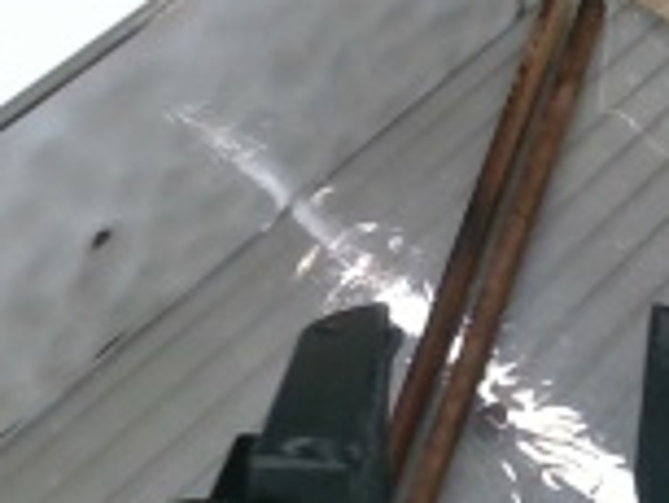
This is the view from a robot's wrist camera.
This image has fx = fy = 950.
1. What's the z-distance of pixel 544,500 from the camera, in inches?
Around 7.4 in
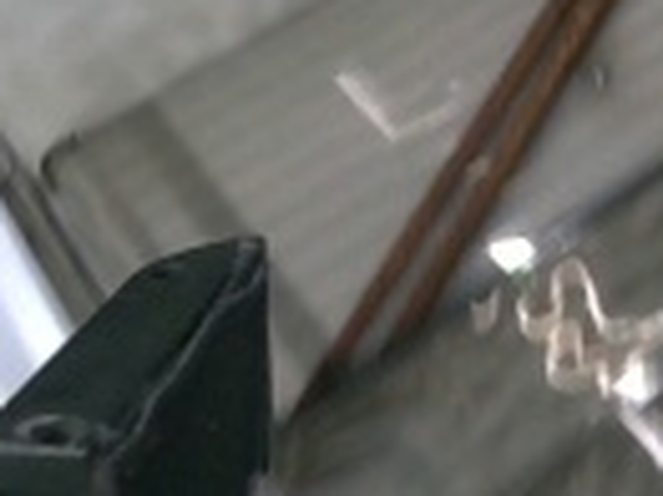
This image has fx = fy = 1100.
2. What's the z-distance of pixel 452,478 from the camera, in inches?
Around 7.6 in
